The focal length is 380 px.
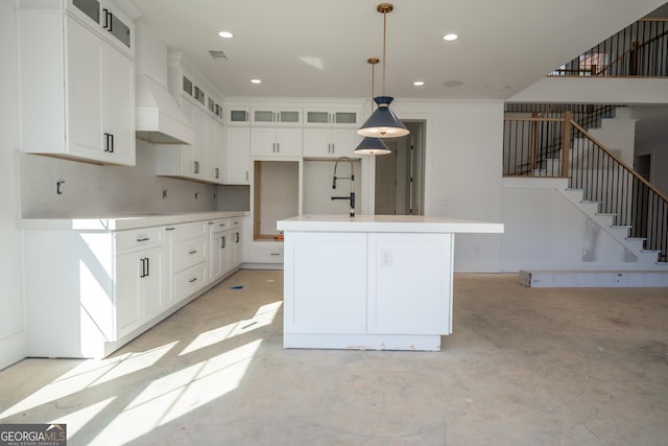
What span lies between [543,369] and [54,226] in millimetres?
3333

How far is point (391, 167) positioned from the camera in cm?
877

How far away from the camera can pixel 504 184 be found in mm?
6094

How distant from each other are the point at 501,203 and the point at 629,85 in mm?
2607

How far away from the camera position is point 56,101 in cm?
249

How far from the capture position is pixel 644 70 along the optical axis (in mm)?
7250

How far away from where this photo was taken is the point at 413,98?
595 centimetres

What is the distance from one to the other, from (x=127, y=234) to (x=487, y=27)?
11.7 ft

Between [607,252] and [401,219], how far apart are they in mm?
4839

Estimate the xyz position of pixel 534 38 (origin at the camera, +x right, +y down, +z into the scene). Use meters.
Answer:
(2.00, -1.84, 3.75)

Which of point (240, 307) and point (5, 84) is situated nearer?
point (5, 84)

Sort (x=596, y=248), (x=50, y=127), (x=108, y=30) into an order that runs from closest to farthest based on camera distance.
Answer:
1. (x=50, y=127)
2. (x=108, y=30)
3. (x=596, y=248)

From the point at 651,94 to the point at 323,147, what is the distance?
5.15 metres

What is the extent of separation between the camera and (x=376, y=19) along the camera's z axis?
11.1 ft

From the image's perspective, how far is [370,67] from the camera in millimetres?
4539

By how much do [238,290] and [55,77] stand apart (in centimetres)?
285

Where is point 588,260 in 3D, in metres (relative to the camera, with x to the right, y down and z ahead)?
(4.08, 0.60, 6.04)

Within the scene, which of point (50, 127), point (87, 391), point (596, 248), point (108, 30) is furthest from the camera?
point (596, 248)

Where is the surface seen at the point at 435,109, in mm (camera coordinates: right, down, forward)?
(1628, -1820, 6020)

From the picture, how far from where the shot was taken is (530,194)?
6094 mm

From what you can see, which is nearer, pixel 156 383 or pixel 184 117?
pixel 156 383

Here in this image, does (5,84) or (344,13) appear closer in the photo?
(5,84)

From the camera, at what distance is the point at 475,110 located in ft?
19.7
